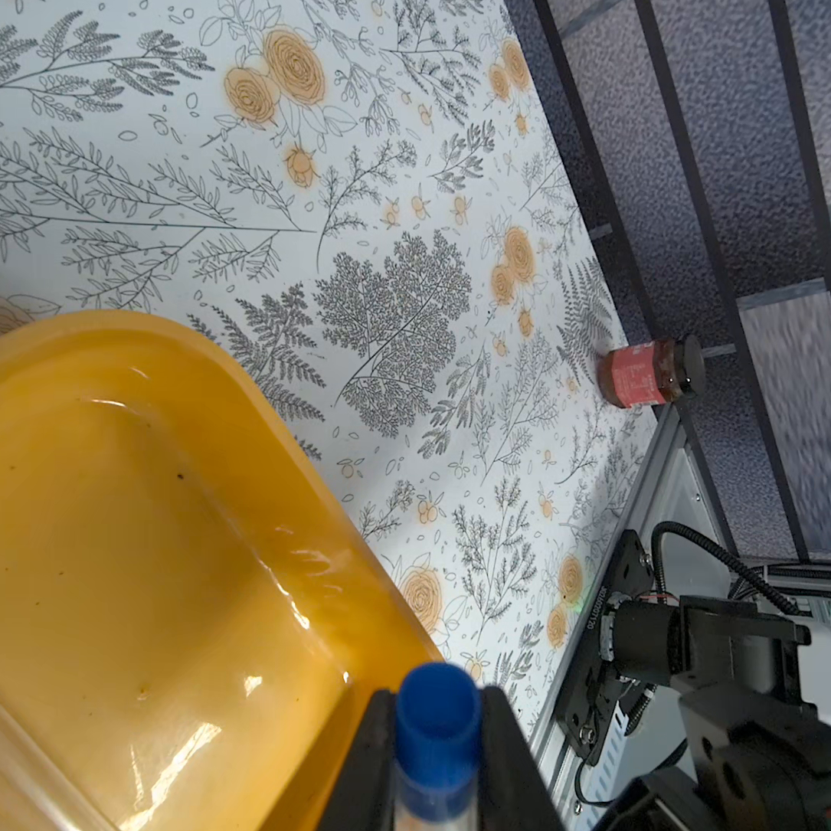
The red jar at x=649, y=373 measures 5.3 centimetres across.
The Euclidean distance from the red jar at x=649, y=373 to the yellow tray at x=77, y=501 measures 44.3 centimetres.
